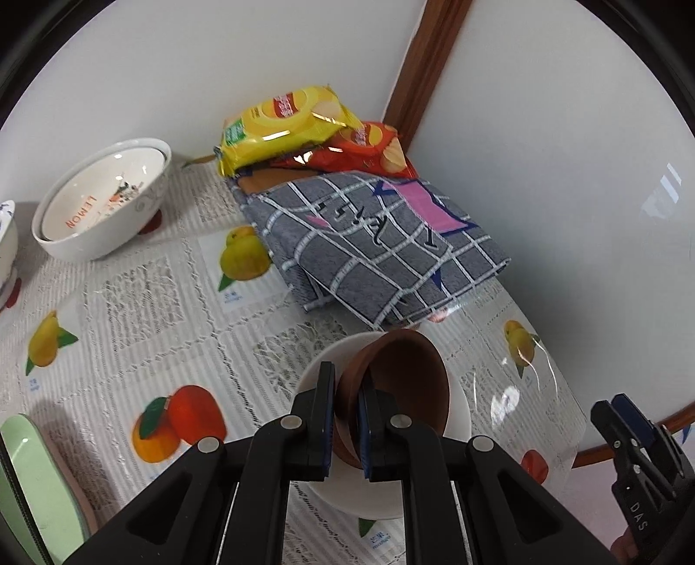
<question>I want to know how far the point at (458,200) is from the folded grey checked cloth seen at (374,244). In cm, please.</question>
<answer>Close to 32.1 cm.</answer>
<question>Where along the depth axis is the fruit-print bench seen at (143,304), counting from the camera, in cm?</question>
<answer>It's about 19.5 cm away.</answer>
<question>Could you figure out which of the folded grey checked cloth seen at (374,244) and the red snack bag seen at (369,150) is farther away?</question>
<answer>Probably the red snack bag.</answer>
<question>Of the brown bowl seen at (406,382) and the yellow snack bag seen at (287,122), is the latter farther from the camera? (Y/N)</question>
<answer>Y.</answer>
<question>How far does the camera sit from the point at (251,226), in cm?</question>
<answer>The point at (251,226) sits about 27.1 cm away.</answer>
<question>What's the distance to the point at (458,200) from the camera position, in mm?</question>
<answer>Somewhere near 470 mm.</answer>
